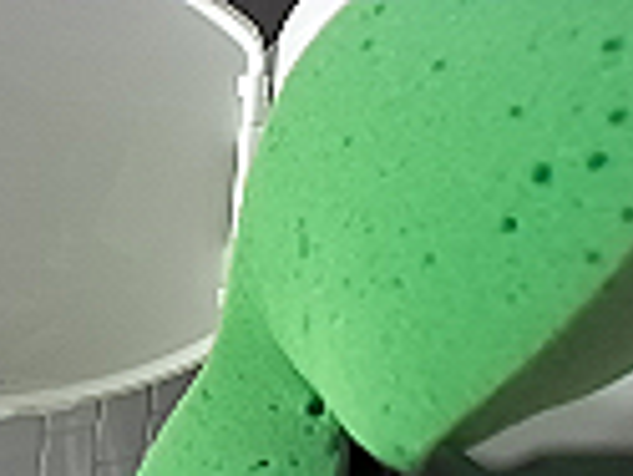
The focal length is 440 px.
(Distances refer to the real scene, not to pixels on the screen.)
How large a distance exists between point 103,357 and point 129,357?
2.1cm

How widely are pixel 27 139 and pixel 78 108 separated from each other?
0.046 m

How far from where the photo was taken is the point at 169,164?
39.5cm

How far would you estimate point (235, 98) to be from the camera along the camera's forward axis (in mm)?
393

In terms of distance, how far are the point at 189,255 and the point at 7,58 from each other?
8.27 inches

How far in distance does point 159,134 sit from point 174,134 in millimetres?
13

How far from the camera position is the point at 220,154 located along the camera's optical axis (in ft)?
1.326

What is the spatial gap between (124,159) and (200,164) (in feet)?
0.215

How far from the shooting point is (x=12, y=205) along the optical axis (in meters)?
0.350

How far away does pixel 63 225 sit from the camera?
367 mm

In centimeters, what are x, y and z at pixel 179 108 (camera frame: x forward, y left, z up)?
(39.2, 12.2, 11.5)

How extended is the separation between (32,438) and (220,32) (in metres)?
0.645

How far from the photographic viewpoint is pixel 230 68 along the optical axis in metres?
0.384

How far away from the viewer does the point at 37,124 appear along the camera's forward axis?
0.349 metres

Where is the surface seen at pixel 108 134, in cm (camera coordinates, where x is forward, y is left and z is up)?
(37.7, 18.0, 9.0)

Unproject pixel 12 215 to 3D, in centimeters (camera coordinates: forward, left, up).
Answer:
(35.1, 24.8, 1.9)

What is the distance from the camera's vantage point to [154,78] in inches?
15.02

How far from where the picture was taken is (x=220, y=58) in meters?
0.381
